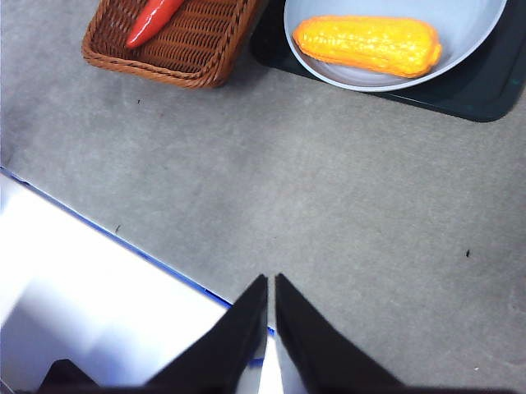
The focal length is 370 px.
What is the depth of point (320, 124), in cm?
36.5
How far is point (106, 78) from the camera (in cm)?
48.1
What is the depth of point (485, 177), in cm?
30.3
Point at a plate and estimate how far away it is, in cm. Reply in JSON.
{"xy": [477, 25], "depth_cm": 32.3}
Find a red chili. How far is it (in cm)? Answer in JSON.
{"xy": [152, 20], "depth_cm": 43.2}
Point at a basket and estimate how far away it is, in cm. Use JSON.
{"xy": [193, 49], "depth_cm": 42.0}
